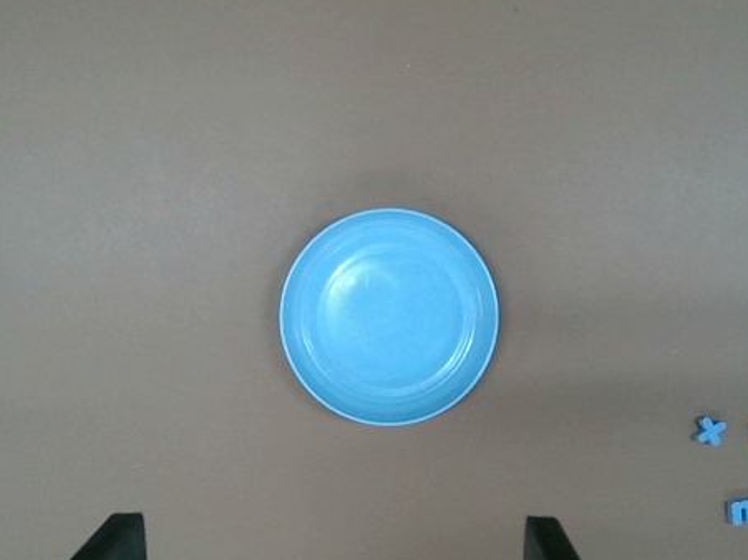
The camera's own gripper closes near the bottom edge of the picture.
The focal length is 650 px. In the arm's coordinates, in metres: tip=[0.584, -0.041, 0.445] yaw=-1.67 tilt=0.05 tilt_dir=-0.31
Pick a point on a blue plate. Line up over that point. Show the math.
Blue plate: at (390, 302)
Spot straight below the gripper: (361, 355)
Gap right in the picture ~ 0.029 m
Gap up in the picture ~ 0.050 m
Picture right, in the arm's axes = (cos(yaw), sin(yaw)) = (cos(-1.67), sin(-1.67)) = (-0.099, -0.995)
Picture up, in the arm's axes = (-sin(yaw), cos(yaw)) = (0.995, -0.099)
Move = gap right * picture right + gap up * picture up = 0.029 * (-0.099, -0.995) + 0.050 * (0.995, -0.099) = (0.047, -0.034) m
Target = tip + move = (0.584, -0.041) + (0.047, -0.034) = (0.631, -0.075) m
Distance to move = sqrt(0.047**2 + (-0.034)**2) = 0.058 m
Already lined up (within 0.02 m)? 0.058 >= 0.02, so no
